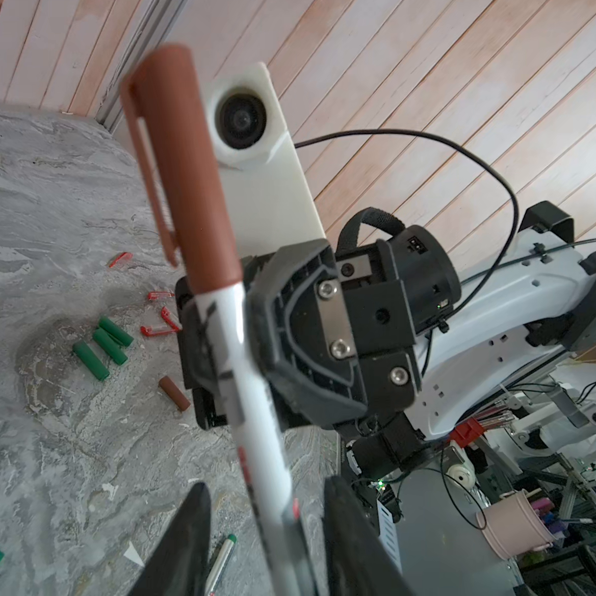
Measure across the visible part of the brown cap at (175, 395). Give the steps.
True span ≈ 4.2 cm
Opposite edges: (161, 378), (186, 409)
Span in the image = √((186 − 161)² + (409 − 378)²) = 40 px
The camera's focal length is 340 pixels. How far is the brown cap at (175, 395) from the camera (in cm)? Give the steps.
Depth = focal length × true span / span in the image = 340 × 4.2 / 40 = 35.7 cm
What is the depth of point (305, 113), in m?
0.67
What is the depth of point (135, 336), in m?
0.40
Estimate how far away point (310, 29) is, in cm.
61.7
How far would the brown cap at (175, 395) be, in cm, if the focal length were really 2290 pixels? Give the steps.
Depth = focal length × true span / span in the image = 2290 × 4.2 / 40 = 240.4 cm
